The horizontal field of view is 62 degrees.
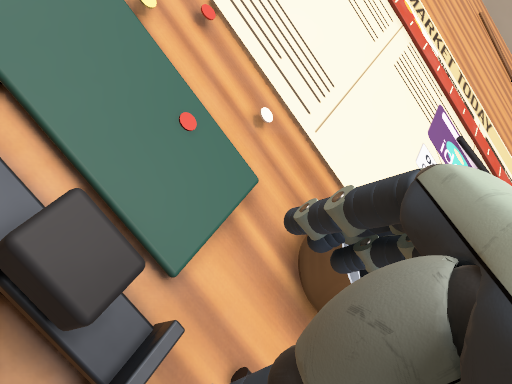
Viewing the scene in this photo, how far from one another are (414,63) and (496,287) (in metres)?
0.774

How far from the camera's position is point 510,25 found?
2247mm

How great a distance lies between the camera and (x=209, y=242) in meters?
0.341

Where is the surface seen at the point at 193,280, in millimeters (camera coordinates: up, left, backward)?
(-66, 47, -320)

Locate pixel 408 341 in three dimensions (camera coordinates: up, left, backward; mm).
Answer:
(-25, -26, -73)

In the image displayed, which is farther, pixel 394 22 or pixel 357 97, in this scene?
pixel 394 22

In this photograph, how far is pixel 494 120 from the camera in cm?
100.9

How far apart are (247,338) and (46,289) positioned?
7.23 inches

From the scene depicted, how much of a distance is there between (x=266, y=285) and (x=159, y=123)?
0.161 m

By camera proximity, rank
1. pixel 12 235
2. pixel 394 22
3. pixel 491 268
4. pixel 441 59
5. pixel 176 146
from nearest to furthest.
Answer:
1. pixel 491 268
2. pixel 12 235
3. pixel 176 146
4. pixel 394 22
5. pixel 441 59

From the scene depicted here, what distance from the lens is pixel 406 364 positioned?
7.3 cm

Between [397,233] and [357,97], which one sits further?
[357,97]

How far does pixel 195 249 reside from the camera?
12.42 inches

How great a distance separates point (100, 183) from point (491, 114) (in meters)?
0.993

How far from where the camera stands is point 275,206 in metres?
0.406

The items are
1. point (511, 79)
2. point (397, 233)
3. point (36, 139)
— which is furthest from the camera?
point (511, 79)

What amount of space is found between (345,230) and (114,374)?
0.550 feet

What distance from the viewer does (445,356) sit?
7.1 centimetres

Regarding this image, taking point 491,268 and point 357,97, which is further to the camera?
point 357,97

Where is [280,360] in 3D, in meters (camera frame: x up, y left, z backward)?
(-0.037, -0.005, -0.095)

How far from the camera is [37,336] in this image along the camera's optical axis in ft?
0.789

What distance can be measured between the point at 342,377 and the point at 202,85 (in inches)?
13.59

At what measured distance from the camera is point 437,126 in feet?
2.422
